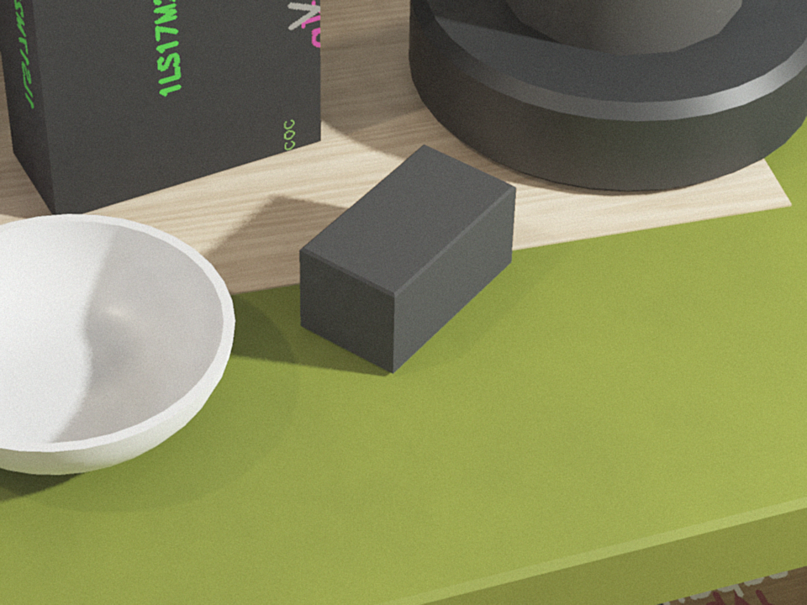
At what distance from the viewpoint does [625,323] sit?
0.660 metres

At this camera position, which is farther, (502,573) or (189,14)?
(189,14)

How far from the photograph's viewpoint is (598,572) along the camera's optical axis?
59.9cm

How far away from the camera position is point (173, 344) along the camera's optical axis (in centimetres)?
63.7

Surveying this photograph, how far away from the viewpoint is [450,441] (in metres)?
0.623

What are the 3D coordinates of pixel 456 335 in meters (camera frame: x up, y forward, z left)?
(-0.010, 0.655, -0.016)

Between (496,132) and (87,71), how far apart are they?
0.426ft

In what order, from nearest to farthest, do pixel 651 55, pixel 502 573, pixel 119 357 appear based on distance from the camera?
pixel 502 573, pixel 119 357, pixel 651 55

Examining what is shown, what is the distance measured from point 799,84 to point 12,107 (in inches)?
9.65

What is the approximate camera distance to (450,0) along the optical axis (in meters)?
0.719

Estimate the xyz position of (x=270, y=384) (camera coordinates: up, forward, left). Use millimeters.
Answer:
(-23, 639, 38)

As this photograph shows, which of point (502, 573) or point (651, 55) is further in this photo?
point (651, 55)

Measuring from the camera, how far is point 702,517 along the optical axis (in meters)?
0.604

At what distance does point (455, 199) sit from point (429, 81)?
7.9 centimetres

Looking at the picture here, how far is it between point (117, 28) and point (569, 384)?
0.166 meters

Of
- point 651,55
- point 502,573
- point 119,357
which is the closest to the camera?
point 502,573

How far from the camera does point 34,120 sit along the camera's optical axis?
2.210ft

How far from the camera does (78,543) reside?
0.593m

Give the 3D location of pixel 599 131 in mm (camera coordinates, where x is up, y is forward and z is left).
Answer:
(52, 684, -60)

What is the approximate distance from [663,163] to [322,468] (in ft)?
0.512

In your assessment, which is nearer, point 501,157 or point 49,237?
point 49,237

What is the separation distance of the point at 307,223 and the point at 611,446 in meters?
0.127

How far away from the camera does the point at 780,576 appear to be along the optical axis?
147.9 centimetres
